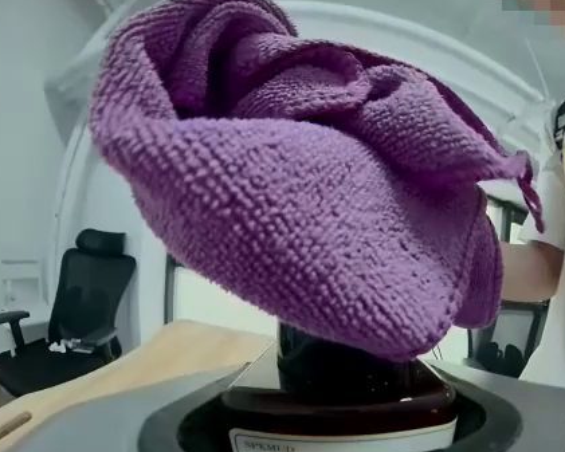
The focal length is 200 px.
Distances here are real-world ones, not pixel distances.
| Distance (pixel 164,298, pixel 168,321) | 18 cm |
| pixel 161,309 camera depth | 131 cm |
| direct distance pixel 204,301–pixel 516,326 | 258 cm |
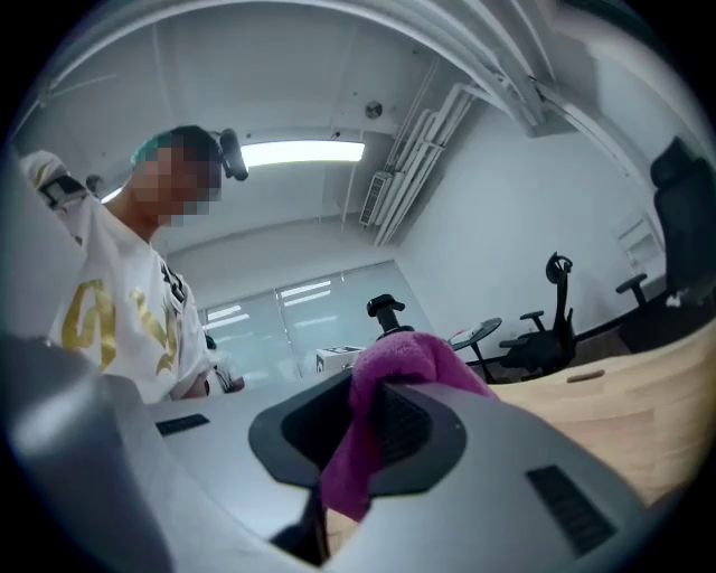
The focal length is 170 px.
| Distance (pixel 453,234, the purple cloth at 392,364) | 246 cm |
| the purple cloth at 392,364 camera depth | 10 cm |
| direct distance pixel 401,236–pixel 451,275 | 124 cm |
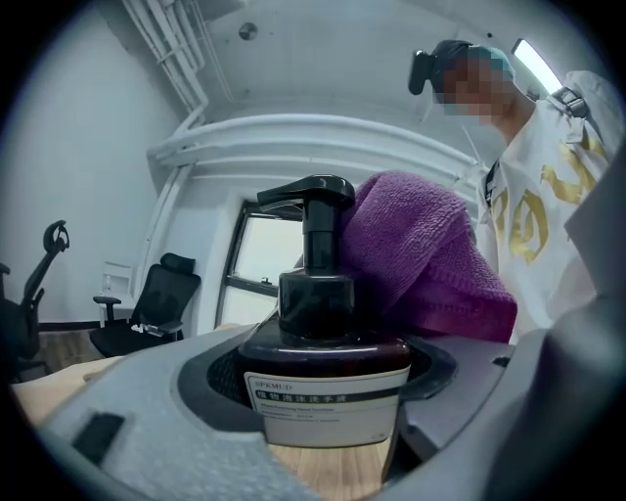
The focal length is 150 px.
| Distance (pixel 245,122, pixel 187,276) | 129 cm |
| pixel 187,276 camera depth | 102 cm |
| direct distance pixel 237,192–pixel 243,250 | 61 cm |
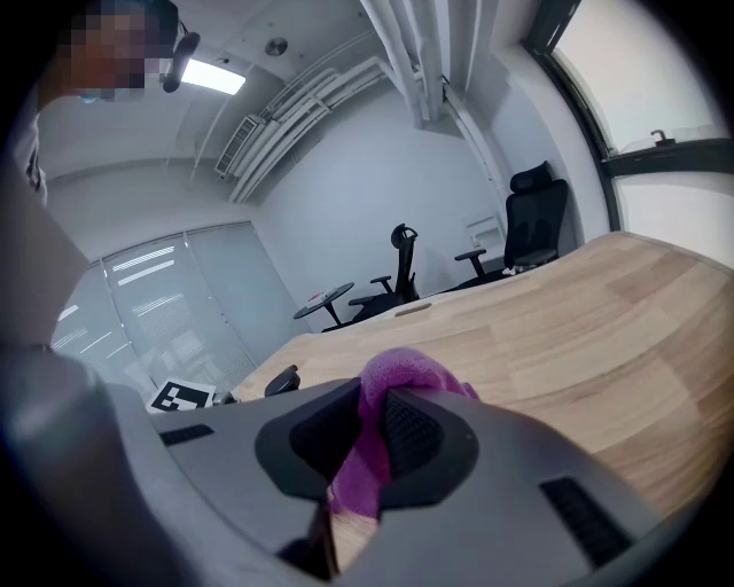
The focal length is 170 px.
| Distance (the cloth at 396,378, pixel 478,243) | 179 cm |
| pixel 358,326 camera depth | 59 cm |
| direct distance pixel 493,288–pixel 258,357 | 250 cm |
